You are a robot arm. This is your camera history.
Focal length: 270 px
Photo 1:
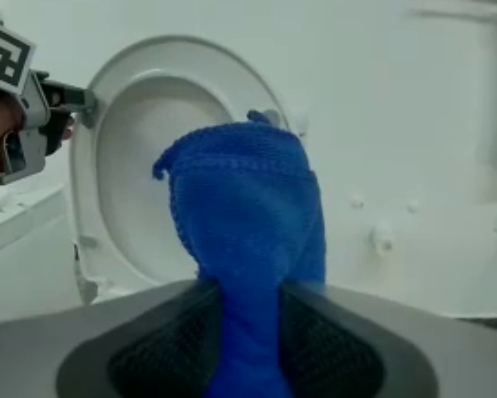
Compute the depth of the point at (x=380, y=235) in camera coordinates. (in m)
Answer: About 0.634 meters
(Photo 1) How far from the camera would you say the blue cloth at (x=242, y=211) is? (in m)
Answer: About 0.108 meters
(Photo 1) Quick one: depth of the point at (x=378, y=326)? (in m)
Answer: About 0.071 meters
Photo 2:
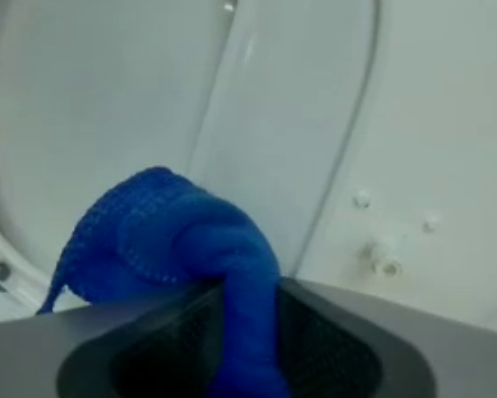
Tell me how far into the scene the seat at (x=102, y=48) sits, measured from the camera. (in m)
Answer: About 0.126 meters
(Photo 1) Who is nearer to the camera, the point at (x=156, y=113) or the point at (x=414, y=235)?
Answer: The point at (x=156, y=113)
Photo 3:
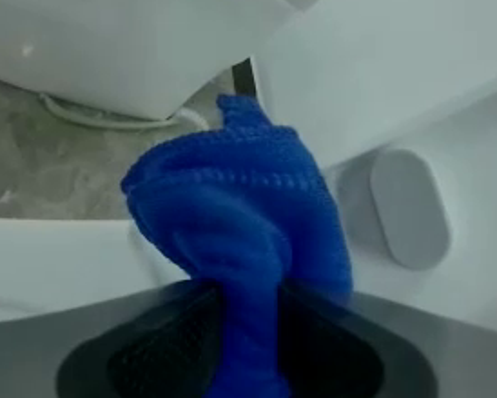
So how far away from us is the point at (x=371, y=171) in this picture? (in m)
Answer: About 0.097 meters
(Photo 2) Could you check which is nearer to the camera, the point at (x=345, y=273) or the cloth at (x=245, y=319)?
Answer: The cloth at (x=245, y=319)
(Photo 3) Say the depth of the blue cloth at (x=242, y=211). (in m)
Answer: About 0.103 meters
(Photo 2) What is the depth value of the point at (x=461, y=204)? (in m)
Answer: About 0.110 meters
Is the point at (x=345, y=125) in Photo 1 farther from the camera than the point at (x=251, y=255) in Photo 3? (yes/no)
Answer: Yes
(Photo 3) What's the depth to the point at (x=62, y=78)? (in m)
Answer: About 0.421 meters
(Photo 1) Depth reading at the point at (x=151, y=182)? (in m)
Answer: About 0.370 meters
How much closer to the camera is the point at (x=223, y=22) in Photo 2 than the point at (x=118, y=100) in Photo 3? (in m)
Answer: 0.405 meters
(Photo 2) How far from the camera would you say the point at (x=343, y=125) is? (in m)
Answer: About 0.104 meters
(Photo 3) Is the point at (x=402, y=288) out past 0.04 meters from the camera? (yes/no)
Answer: Yes
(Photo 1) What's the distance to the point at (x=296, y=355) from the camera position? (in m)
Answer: About 0.098 meters
